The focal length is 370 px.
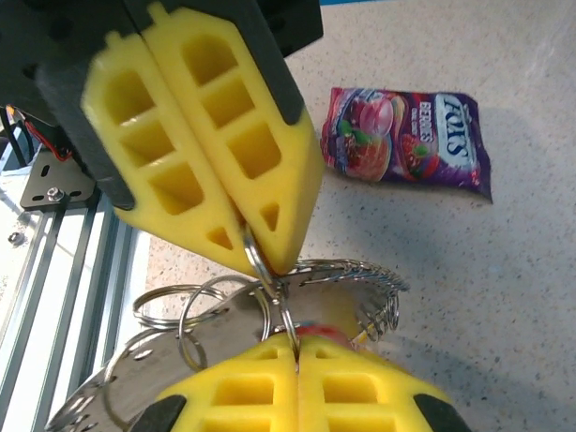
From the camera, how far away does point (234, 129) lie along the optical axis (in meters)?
0.083

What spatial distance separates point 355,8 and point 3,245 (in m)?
0.533

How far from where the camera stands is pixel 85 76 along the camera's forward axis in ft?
0.273

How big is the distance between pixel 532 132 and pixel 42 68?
0.431 metres

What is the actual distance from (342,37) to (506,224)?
33.3cm

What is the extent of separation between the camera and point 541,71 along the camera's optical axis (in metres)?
0.436

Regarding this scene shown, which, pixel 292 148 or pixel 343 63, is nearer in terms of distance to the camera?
pixel 292 148

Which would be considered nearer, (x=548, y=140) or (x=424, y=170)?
(x=424, y=170)

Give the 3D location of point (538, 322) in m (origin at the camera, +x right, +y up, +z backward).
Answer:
(0.185, -0.079, -0.264)

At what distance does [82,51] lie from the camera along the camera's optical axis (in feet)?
0.277

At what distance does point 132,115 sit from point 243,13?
0.114ft

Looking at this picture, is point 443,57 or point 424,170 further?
point 443,57

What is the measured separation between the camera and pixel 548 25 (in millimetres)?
494

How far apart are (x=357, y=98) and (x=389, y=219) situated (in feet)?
0.440

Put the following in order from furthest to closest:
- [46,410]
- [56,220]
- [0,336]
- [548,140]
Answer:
[548,140] > [56,220] > [0,336] > [46,410]

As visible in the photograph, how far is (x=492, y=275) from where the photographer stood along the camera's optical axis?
0.288 m

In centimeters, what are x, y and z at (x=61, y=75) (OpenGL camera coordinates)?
(-5.1, 3.2, -8.3)

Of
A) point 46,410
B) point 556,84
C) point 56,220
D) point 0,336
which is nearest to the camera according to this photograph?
point 46,410

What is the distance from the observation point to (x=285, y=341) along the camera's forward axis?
0.087 metres

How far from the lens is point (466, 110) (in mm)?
374

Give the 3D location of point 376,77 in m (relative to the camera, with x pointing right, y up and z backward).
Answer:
(0.108, 0.169, -0.444)

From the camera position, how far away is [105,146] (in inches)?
3.32

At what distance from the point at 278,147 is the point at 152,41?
0.036m
